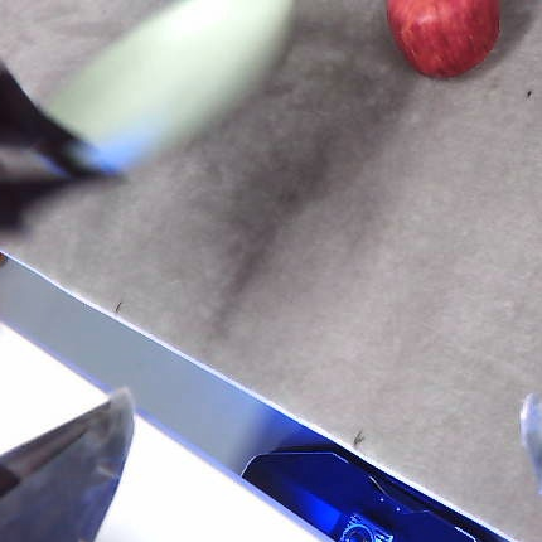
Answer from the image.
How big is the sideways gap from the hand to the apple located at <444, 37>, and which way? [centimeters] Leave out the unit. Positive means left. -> -7.0
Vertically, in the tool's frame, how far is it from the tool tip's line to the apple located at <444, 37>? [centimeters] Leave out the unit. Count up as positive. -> +9.7
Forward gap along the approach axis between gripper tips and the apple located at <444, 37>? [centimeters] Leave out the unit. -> 27.4
